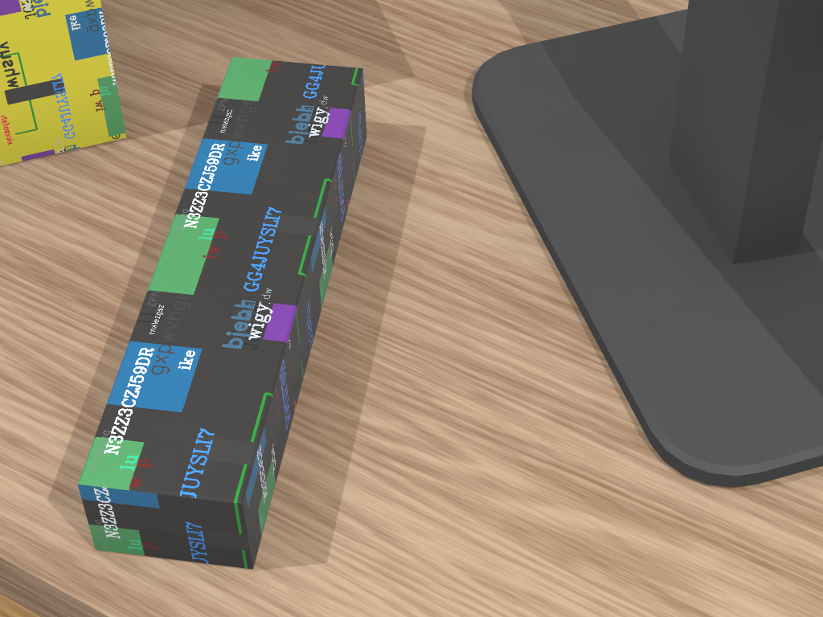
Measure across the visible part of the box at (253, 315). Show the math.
Actual span ≈ 5.9 cm
Endpoints: (149, 288), (315, 331)
Span in pixels = √((315 - 149)² + (331 - 288)²) = 171 px
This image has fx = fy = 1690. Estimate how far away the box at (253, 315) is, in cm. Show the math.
Distance = focal length · actual span / span in pixels = 1690 · 5.9 / 171 = 58.3 cm
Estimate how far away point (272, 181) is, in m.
0.575
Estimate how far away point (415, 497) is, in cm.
52.7
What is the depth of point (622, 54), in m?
0.656
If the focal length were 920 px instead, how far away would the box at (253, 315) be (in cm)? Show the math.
Distance = focal length · actual span / span in pixels = 920 · 5.9 / 171 = 31.7 cm
